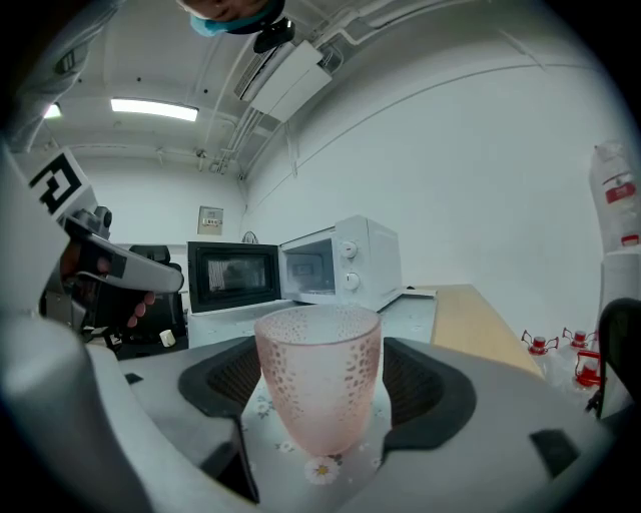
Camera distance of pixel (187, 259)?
Roughly 15.7 in from the viewpoint.
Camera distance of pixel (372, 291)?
Roughly 12.8 in from the viewpoint.
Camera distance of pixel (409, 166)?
Roughly 32.3 in from the viewpoint.
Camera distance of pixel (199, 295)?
Roughly 16.2 in from the viewpoint.
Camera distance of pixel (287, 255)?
Roughly 25.4 in from the viewpoint.
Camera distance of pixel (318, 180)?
Roughly 55.4 in from the viewpoint.
